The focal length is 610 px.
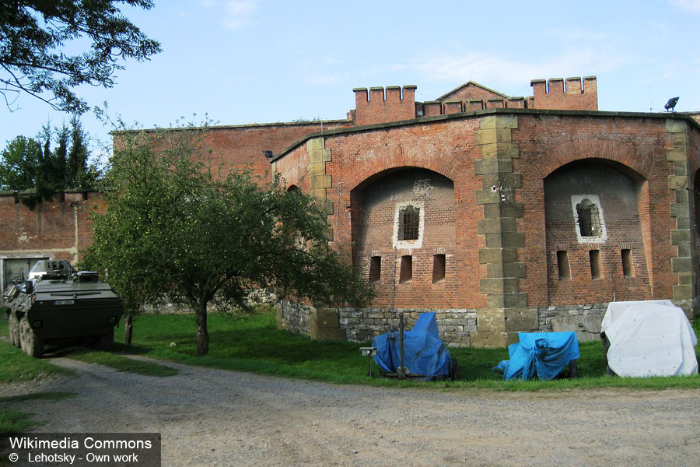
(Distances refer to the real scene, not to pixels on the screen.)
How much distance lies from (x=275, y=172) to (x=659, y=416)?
15.1 meters

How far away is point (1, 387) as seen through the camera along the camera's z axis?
1077 cm

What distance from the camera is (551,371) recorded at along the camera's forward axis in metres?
11.4

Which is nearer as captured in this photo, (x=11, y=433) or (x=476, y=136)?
(x=11, y=433)

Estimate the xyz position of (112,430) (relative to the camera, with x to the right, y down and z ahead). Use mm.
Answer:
(-2707, 2238, 6945)

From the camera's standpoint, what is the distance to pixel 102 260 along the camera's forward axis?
14.0 meters

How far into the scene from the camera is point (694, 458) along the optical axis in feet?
19.1

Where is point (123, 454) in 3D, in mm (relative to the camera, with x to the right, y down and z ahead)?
(-2253, 2192, 6059)

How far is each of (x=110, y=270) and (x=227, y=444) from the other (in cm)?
854

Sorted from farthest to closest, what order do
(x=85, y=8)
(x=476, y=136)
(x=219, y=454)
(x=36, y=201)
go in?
(x=36, y=201), (x=476, y=136), (x=85, y=8), (x=219, y=454)

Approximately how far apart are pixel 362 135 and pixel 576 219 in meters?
5.95

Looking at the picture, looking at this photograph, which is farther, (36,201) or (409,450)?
(36,201)

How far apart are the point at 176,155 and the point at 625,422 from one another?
11411 mm

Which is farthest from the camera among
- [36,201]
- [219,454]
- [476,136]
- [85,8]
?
[36,201]

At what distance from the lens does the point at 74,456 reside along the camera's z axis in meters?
6.03

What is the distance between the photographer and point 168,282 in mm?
13703

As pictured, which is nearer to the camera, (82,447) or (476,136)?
(82,447)

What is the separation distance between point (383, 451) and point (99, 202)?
14186mm

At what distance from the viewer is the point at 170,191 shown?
1345cm

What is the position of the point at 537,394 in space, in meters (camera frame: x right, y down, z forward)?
(2.84, 2.44, 9.26)

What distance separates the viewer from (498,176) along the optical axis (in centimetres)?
1459

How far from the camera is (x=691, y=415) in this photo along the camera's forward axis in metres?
7.53

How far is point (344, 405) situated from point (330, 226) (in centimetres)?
813
